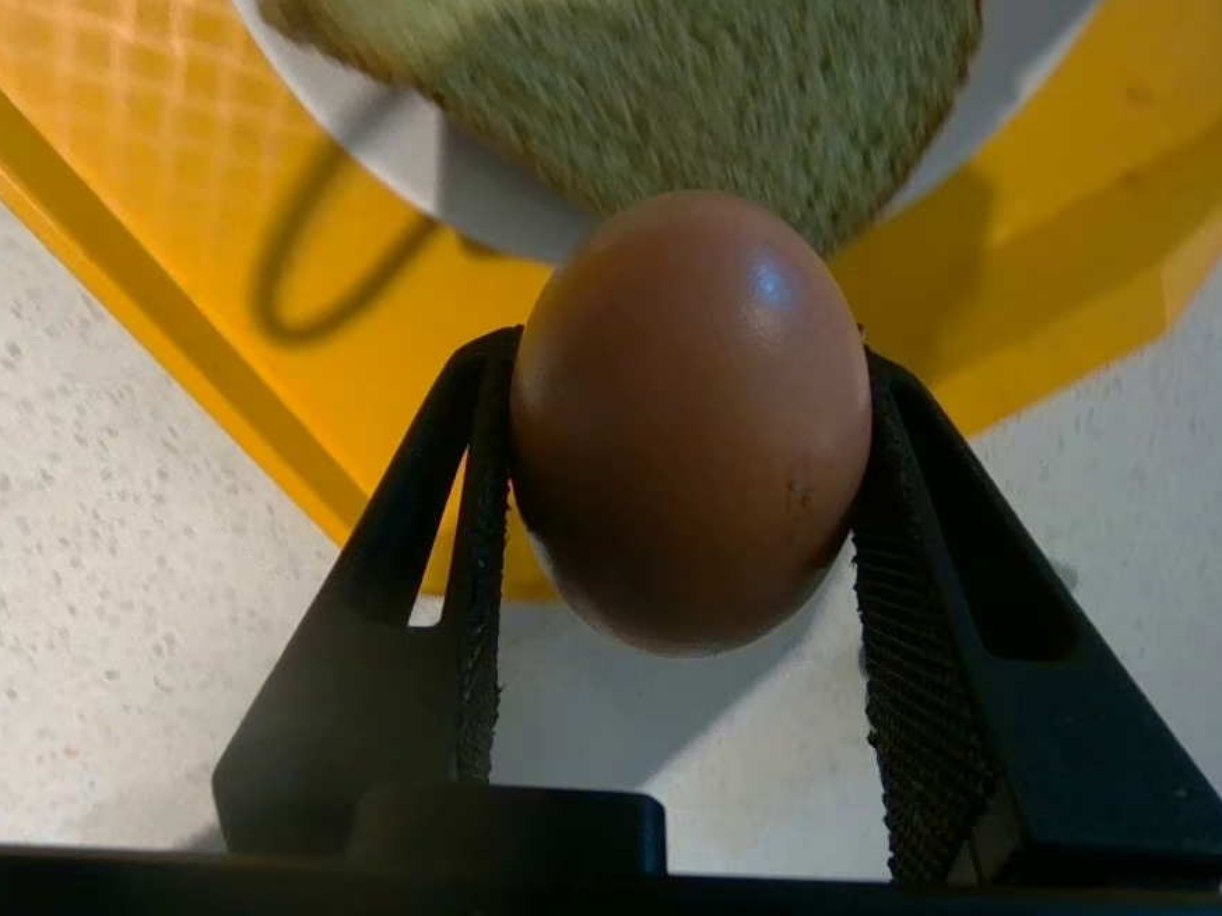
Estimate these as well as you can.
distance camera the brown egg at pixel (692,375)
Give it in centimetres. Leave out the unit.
8.8
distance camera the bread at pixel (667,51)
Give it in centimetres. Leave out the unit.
18.4
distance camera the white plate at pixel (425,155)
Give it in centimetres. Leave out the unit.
20.2
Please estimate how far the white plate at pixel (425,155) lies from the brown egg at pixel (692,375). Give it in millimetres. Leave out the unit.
134
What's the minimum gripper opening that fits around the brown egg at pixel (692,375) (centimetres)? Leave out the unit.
3.9
